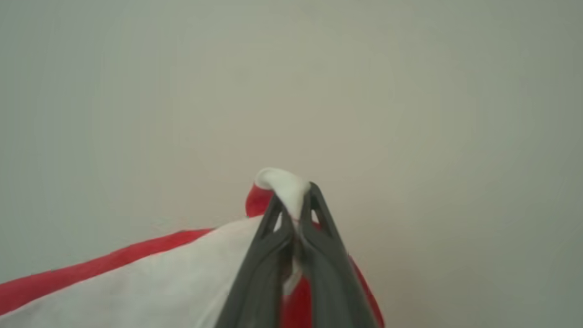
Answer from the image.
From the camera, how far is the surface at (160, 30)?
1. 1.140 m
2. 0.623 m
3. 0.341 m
3
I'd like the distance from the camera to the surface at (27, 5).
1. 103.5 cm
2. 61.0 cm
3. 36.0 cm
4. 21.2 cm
3
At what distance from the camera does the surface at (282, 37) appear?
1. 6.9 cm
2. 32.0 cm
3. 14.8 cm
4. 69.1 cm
2
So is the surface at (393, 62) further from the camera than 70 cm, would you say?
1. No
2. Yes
1
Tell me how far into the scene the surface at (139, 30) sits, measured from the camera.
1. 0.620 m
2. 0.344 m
2
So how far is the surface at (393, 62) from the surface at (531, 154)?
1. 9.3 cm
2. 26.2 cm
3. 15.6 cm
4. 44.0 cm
3
